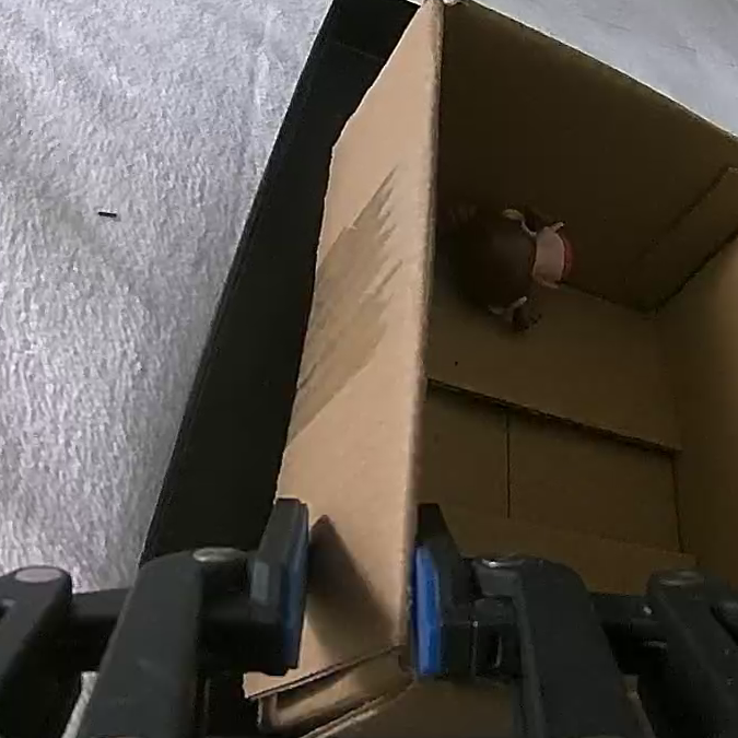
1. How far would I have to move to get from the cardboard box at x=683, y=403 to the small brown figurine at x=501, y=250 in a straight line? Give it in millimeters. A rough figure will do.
102
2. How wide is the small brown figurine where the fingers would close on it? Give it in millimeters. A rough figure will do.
46
